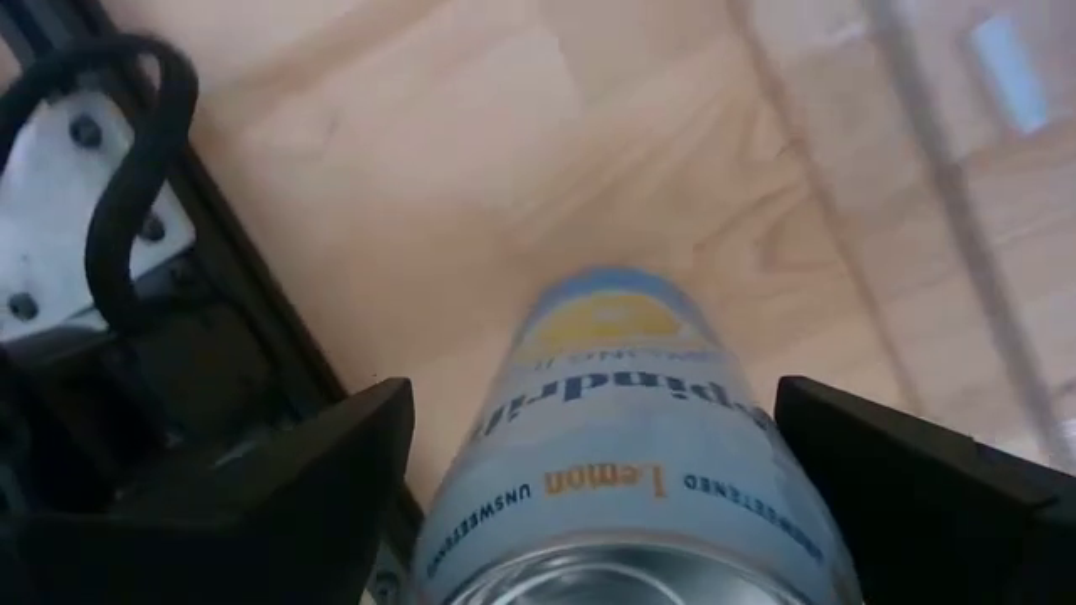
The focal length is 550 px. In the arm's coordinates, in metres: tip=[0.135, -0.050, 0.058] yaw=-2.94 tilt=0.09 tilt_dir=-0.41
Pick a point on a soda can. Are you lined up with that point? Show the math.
Soda can: pixel (607, 343)
Going straight down, the gripper lands at: (592, 404)
Error right in the picture ~ 0.002 m
Error up in the picture ~ 0.016 m
Picture right, in the arm's axes = (cos(yaw), sin(yaw)) = (cos(-2.94), sin(-2.94)) = (-0.980, -0.200)
Picture up, in the arm's axes = (-sin(yaw), cos(yaw)) = (0.200, -0.980)
Move = error right * picture right + error up * picture up = 0.002 * (-0.980, -0.200) + 0.016 * (0.200, -0.980) = (0.001, -0.016) m
Goal = tip + move = (0.135, -0.050) + (0.001, -0.016) = (0.136, -0.066) m
Length of the move = sqrt(0.001**2 + (-0.016)**2) = 0.016 m
Lined up (within 0.02 m)? 0.016 < 0.02, so yes
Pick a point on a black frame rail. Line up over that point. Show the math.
Black frame rail: pixel (274, 323)
Going straight down, the gripper lands at: (592, 404)
Error right in the picture ~ -0.104 m
Error up in the picture ~ -0.006 m (as if seen from straight overhead; perspective puts the point's pixel above the landing spot)
Picture right, in the arm's axes = (cos(yaw), sin(yaw)) = (cos(-2.94), sin(-2.94)) = (-0.980, -0.200)
Picture up, in the arm's axes = (-sin(yaw), cos(yaw)) = (0.200, -0.980)
Move = error right * picture right + error up * picture up = -0.104 * (-0.980, -0.200) + (-0.006) * (0.200, -0.980) = (0.101, 0.027) m
Goal = tip + move = (0.135, -0.050) + (0.101, 0.027) = (0.236, -0.023) m
Length of the move = sqrt(0.101**2 + 0.027**2) = 0.105 m
Lined up before moving (within 0.02 m)? 0.105 >= 0.02, so no
